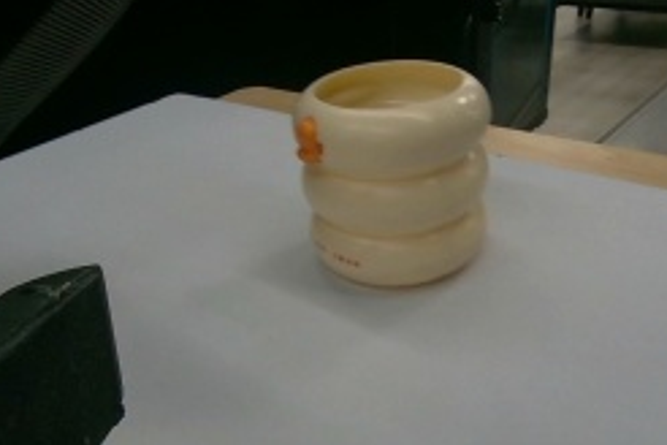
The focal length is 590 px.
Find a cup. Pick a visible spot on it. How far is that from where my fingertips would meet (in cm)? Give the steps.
Where the fingertips would meet: pixel (411, 330), depth ≈ 11.2 cm
Cup: pixel (394, 172), depth ≈ 28.2 cm
Forward = object depth - fingertip depth = 28.2 - 11.2 = 17.0 cm
Right of the fingertips ≈ 0.5 cm
Down from the fingertips ≈ -6.5 cm
Straight-line distance = √(forward² + right² + down²) = √(17.0² + 0.5² + (-6.5)²) = 18.2 cm
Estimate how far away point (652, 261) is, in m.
0.328
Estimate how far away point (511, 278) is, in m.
0.327
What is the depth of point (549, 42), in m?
2.051
